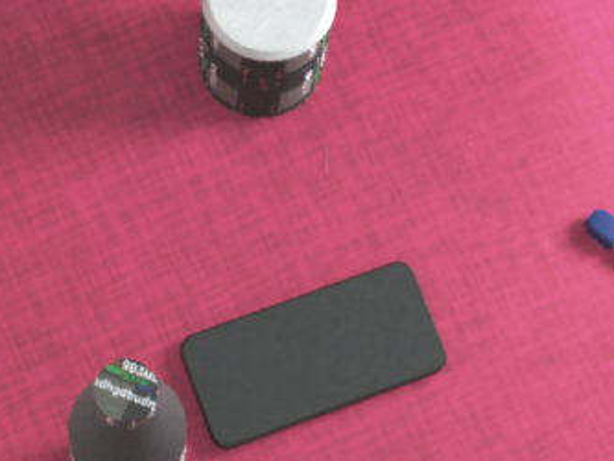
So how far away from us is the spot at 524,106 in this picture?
The distance between the lens and the spot at 524,106 is 1.45m.
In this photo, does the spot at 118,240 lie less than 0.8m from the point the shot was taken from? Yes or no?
no
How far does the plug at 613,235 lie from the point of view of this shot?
Along the camera's viewing axis, the plug at 613,235 is 1.42m out.
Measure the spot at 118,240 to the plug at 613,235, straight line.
Measured point to point, the spot at 118,240 and the plug at 613,235 are 0.29m apart.
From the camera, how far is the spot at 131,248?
The camera is separated from the spot at 131,248 by 1.42m.
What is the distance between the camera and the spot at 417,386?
The camera sees the spot at 417,386 at a depth of 1.40m.
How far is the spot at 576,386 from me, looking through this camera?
The camera sees the spot at 576,386 at a depth of 1.41m.
